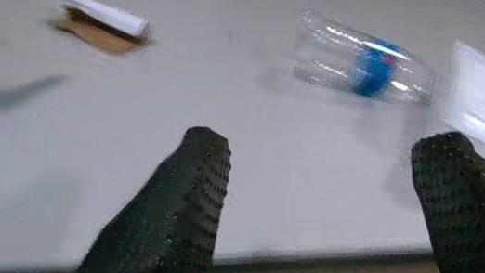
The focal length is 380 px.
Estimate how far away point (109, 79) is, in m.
0.29
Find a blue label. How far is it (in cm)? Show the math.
Position in the image: (375, 63)
Opposite edges: (363, 94), (384, 41)
Size in pixels = √((384 - 363)² + (94 - 41)²) = 57 px
Actual size ≈ 5.1 cm
Depth = focal length · actual size / size in pixels = 380 · 5.1 / 57 = 34.0 cm
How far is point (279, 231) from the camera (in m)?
0.20
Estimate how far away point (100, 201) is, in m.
0.20
